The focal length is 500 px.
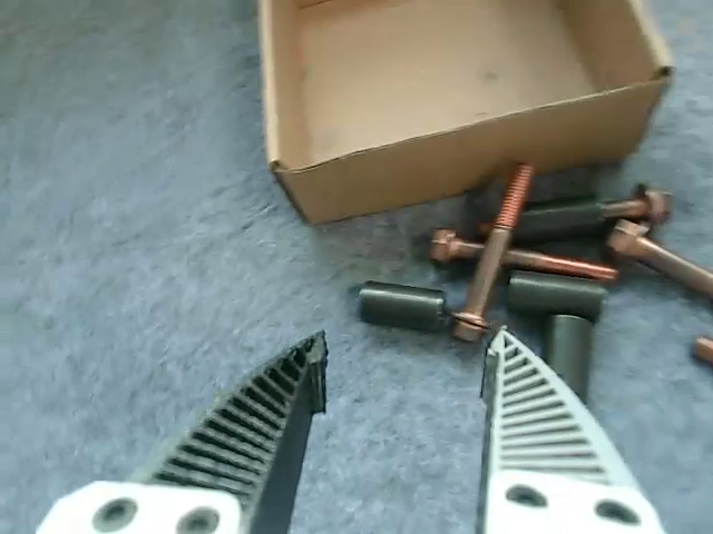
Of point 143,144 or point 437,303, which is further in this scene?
point 143,144

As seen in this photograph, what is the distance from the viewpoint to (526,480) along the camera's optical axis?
7.7 centimetres

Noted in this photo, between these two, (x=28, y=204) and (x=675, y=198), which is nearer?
(x=675, y=198)

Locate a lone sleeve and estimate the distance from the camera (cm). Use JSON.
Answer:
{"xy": [401, 306], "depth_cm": 20.2}

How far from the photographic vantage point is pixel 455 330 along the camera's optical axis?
19.8 cm

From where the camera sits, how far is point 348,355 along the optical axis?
0.21 metres

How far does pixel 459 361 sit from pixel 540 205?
7.3 cm

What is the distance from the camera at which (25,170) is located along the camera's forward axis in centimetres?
29.8

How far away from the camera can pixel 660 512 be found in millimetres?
171

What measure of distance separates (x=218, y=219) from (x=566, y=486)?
21.4 cm

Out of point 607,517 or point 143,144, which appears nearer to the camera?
point 607,517

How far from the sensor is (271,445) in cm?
9.2

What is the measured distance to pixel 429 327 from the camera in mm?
200

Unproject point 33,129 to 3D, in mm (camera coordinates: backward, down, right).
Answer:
(-311, -84, -200)

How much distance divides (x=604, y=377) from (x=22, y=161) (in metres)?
0.33

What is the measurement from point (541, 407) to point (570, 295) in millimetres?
105

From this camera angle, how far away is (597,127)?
198mm

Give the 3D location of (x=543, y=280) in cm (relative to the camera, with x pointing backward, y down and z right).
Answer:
(-19.6, 0.6, 7.2)
